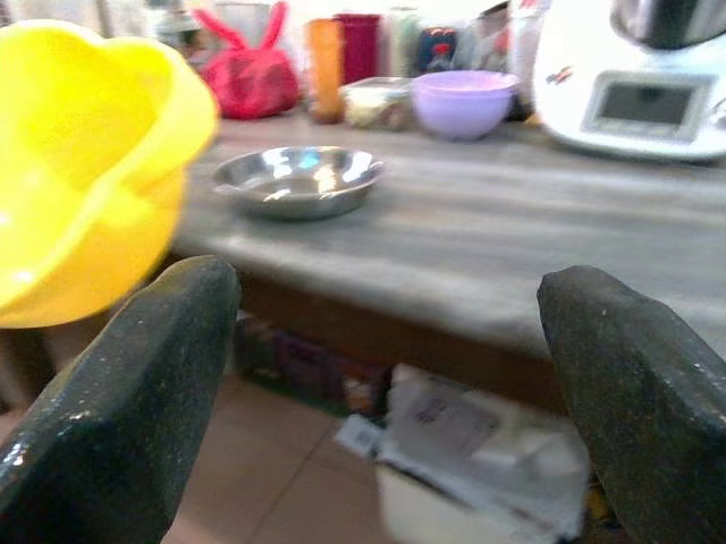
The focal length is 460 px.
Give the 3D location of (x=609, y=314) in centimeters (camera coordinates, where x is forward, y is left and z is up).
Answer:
(7.5, -4.0, -0.8)

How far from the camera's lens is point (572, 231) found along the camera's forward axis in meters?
0.391

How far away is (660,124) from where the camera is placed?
21.66 inches

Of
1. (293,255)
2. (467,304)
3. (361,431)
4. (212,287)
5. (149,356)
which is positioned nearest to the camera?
(149,356)

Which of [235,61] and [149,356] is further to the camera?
[235,61]

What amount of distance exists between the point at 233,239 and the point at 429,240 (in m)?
0.160

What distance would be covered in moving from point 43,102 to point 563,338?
0.743 ft

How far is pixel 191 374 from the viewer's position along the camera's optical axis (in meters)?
0.073

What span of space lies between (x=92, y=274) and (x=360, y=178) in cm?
33.3

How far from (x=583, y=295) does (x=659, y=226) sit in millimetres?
390

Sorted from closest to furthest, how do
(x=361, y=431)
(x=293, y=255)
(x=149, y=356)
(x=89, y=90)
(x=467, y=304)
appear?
(x=149, y=356)
(x=89, y=90)
(x=467, y=304)
(x=293, y=255)
(x=361, y=431)

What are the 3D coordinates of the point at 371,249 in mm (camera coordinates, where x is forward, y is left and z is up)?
(361, -7, 13)

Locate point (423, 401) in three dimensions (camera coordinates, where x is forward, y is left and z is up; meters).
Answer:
(0.839, -0.111, -0.246)

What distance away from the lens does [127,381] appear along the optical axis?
0.192 ft

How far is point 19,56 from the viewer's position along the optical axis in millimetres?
186

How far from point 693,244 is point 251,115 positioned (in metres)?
0.672

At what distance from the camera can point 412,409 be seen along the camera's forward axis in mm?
824

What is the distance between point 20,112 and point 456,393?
2.582 feet

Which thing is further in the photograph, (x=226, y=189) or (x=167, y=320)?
(x=226, y=189)

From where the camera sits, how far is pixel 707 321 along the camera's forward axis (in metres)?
0.277

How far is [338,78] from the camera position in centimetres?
75.0

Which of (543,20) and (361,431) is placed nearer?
(543,20)

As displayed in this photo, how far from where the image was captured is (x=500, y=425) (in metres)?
0.786
